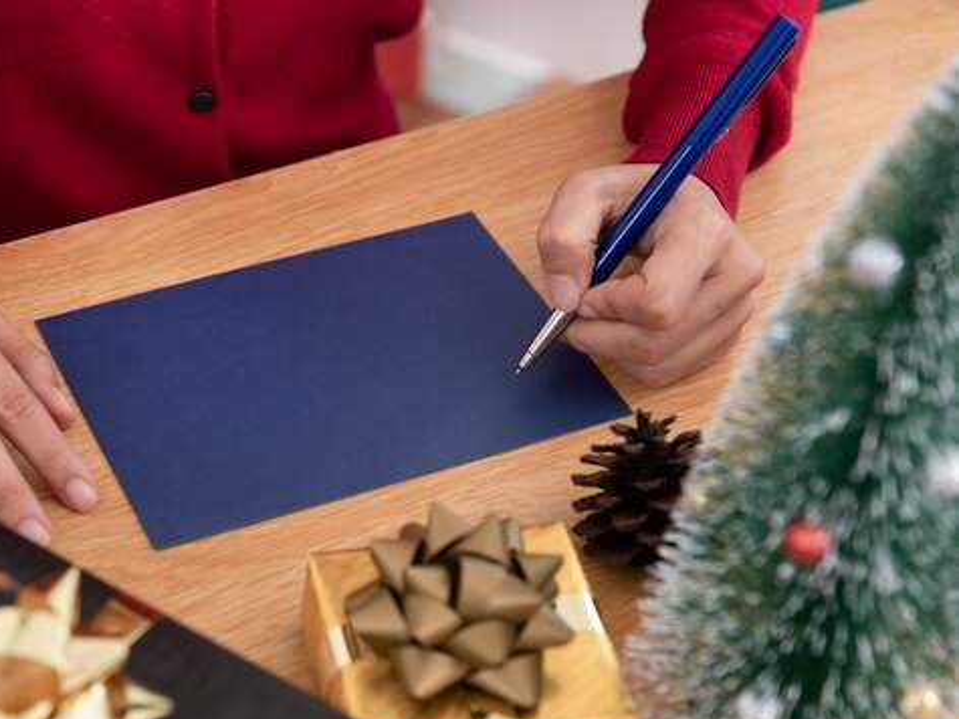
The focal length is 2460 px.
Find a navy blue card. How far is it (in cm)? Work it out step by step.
Pixel: (317, 376)
Endpoints: (83, 413), (584, 356)
Size in the image = √((584 - 83)² + (413 - 356)²) = 504 px
Actual size ≈ 17.1 cm
Distance from the camera = focal length × actual size / size in the image = 2460 × 17.1 / 504 = 83.5 cm
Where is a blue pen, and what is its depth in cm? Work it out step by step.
Pixel: (677, 168)
Endpoints: (515, 370), (790, 19)
Size in the image = √((790 - 515)² + (370 - 19)²) = 446 px
Actual size ≈ 15.0 cm
Distance from the camera = focal length × actual size / size in the image = 2460 × 15.0 / 446 = 82.7 cm
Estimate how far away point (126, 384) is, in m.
0.833
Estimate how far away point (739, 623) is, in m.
0.664
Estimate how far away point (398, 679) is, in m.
0.690
